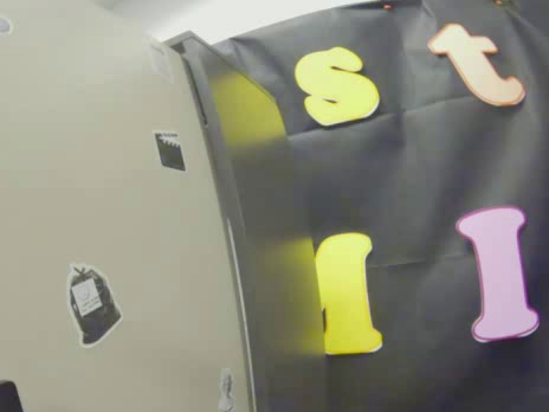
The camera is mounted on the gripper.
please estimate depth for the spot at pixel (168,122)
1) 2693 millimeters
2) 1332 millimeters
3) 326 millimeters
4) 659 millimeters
3
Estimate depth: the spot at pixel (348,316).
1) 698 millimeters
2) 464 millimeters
1
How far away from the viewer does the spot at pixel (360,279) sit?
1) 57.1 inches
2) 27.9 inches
2
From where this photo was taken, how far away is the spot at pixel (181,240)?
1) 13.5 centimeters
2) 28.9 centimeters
2
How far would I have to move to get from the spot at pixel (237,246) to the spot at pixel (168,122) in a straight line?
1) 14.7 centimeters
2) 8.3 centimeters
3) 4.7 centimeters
1
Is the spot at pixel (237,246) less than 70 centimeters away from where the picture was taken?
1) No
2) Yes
2
